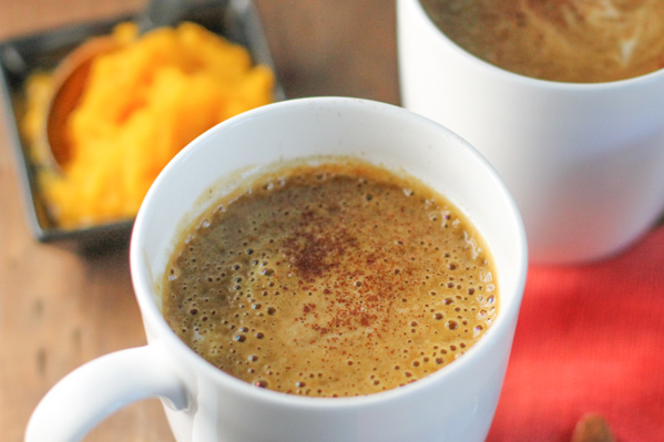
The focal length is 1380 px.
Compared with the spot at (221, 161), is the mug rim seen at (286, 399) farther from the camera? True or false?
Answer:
false
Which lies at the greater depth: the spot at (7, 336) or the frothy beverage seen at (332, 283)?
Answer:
the spot at (7, 336)
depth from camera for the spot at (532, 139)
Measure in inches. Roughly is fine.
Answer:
15 in
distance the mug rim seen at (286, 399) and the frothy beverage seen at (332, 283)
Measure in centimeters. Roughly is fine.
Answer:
6 cm
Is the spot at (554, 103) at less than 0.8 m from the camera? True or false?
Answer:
true
